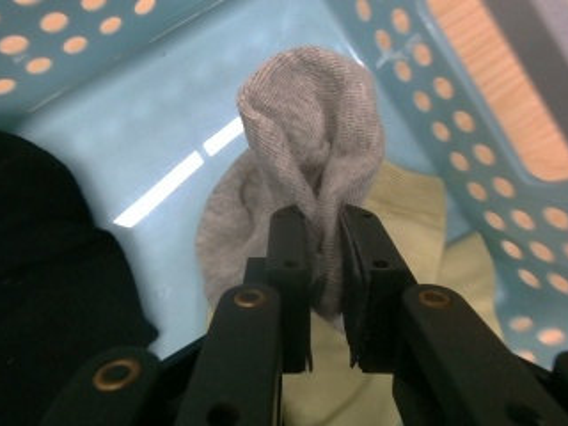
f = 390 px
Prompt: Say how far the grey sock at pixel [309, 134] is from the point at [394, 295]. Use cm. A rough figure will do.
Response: 5 cm.

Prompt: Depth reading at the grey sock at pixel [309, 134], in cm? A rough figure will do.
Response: 11 cm.

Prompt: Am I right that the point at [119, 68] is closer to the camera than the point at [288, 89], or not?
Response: No.

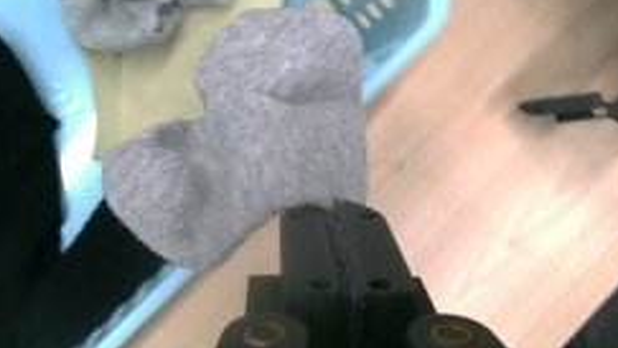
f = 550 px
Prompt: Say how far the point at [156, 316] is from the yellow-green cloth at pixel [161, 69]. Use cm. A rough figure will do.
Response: 13 cm.

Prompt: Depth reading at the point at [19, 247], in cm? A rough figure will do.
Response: 26 cm.

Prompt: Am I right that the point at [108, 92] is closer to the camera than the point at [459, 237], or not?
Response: Yes.

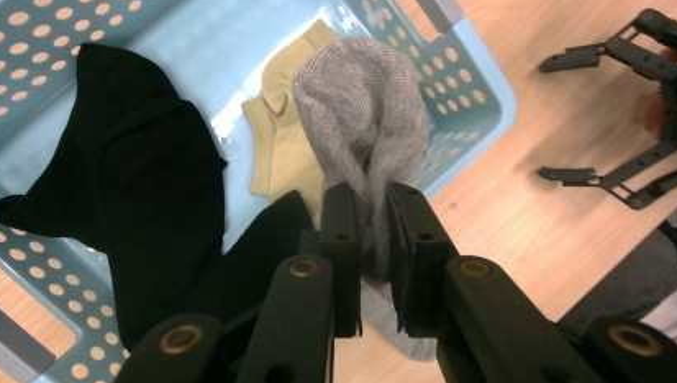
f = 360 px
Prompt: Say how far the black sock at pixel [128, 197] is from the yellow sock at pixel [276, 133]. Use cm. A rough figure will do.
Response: 11 cm.

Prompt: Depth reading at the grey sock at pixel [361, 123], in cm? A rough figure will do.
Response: 11 cm.

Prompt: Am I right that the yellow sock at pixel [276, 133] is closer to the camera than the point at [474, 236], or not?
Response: Yes.

